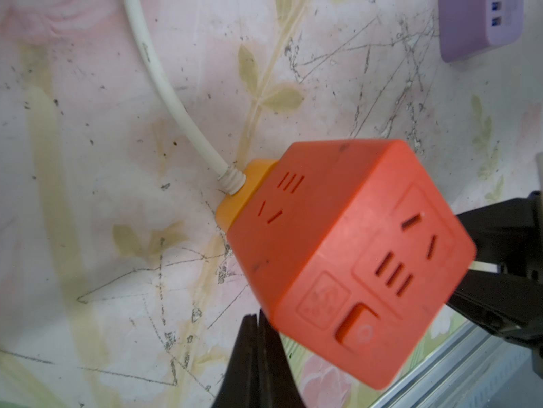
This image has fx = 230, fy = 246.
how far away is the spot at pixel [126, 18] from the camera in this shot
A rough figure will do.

It's roughly 11 cm from the lens.

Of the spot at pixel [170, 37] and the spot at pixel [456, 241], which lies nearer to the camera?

It looks like the spot at pixel [456, 241] is nearer.

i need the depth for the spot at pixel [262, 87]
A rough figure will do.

The camera is 14 cm from the spot at pixel [262, 87].

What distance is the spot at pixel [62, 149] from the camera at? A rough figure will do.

I'd say 10 cm.

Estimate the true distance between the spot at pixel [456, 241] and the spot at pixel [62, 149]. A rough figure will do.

Straight line: 17 cm.

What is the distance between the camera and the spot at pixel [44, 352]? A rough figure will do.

Roughly 11 cm.

